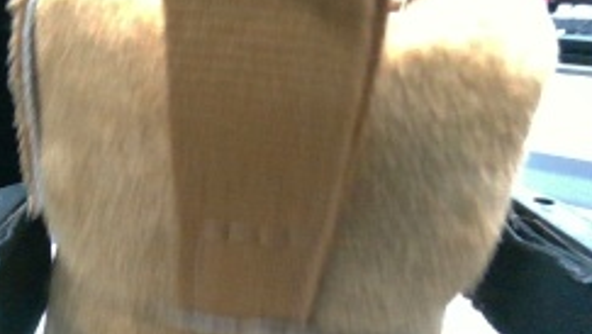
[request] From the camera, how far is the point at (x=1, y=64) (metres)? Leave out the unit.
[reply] 1.259
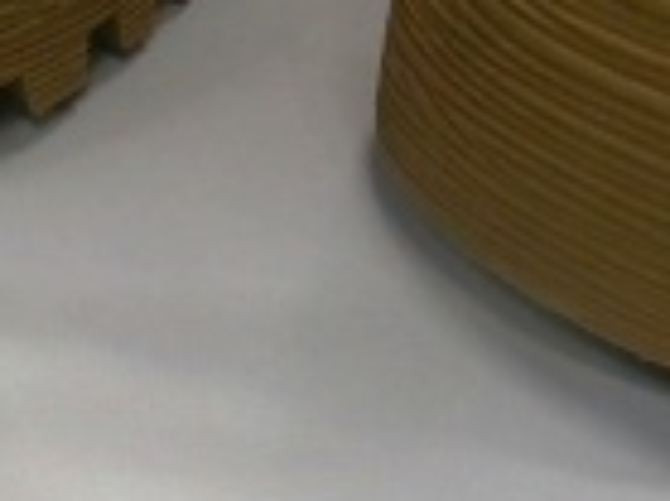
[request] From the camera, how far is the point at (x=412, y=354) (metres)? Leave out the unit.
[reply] 0.118
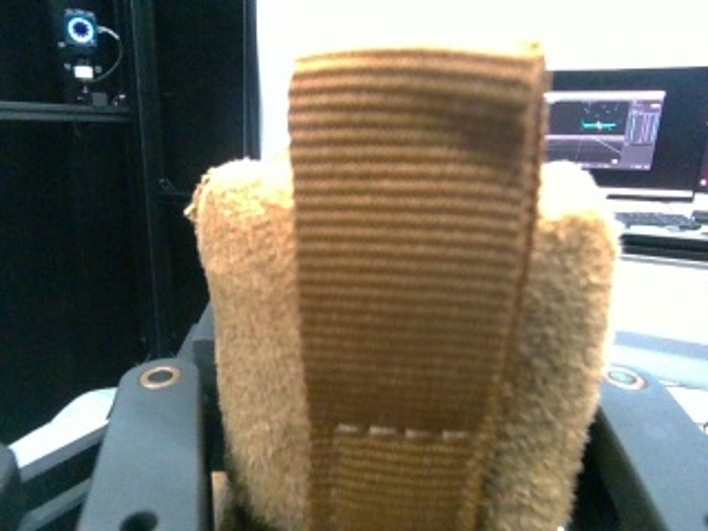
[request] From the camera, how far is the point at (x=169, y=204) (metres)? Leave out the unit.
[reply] 1.347
